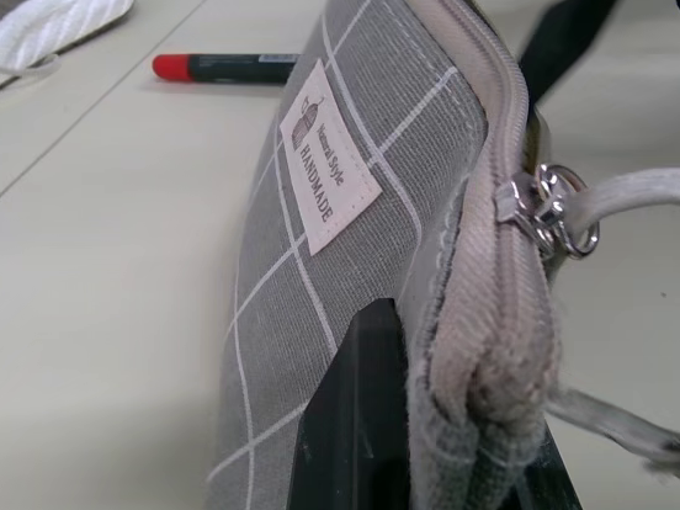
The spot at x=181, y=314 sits 18.3 centimetres from the camera.
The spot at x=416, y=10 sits 11.7 centimetres from the camera.
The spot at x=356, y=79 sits 13.4 centimetres from the camera.
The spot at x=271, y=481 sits 10.8 centimetres from the camera.
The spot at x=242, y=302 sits 16.2 centimetres from the camera.
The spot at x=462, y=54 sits 10.0 centimetres from the camera.
